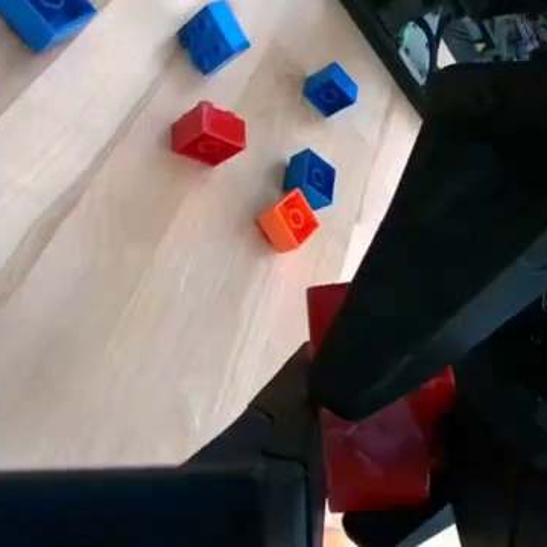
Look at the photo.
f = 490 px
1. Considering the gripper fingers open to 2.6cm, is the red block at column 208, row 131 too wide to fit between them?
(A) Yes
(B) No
A
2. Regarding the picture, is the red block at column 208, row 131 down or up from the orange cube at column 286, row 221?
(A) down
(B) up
B
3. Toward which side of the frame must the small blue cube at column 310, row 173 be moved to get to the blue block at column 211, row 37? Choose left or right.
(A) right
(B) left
B
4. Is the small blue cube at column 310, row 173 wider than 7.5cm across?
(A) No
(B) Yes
A
